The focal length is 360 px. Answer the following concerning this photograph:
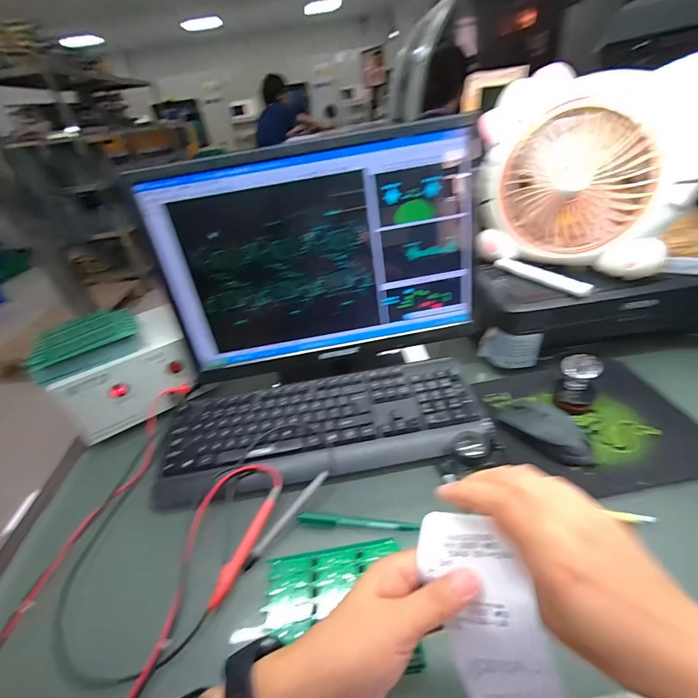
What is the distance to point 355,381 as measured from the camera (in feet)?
1.772

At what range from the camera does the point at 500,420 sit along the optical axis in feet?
1.548

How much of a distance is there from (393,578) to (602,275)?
0.531 metres

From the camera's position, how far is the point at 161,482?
460 millimetres

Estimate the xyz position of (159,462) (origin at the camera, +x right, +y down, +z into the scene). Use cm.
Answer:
(-25.9, 15.5, 48.9)

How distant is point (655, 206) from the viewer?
459 mm

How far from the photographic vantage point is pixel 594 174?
484 millimetres

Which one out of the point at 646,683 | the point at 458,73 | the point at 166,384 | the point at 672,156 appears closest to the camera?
the point at 646,683

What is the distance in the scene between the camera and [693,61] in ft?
1.326

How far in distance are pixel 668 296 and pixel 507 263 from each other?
0.231 m

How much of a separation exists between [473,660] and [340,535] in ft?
0.634

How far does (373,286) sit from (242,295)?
0.187 metres

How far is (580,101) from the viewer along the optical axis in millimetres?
466

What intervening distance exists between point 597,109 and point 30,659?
2.834ft

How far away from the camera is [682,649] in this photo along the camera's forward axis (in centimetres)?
16.5

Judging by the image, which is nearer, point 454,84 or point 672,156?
point 672,156

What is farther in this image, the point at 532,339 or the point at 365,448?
the point at 532,339

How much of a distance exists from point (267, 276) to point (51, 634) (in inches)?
17.55

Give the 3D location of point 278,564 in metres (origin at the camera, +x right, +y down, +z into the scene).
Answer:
(-0.067, 0.207, 0.343)

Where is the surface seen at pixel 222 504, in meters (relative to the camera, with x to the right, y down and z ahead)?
(-0.150, 0.185, 0.424)

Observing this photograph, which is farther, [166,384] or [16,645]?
[166,384]

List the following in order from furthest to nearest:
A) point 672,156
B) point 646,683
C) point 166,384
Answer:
point 166,384, point 672,156, point 646,683

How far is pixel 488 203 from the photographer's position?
58.4cm
